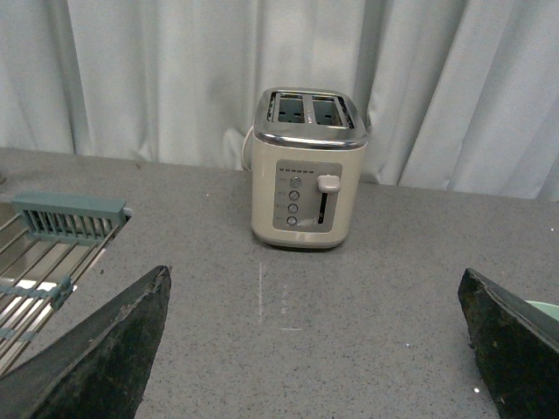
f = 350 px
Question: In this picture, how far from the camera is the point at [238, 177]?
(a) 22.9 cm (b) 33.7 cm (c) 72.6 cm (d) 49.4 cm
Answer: (c) 72.6 cm

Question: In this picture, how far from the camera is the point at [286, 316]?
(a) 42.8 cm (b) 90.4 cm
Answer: (a) 42.8 cm

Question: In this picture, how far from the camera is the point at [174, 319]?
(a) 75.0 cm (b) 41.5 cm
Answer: (b) 41.5 cm

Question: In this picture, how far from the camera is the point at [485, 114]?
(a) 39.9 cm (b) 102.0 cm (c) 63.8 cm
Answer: (c) 63.8 cm

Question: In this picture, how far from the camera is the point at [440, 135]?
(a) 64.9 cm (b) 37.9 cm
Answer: (a) 64.9 cm

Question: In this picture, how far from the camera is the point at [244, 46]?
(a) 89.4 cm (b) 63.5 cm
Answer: (b) 63.5 cm

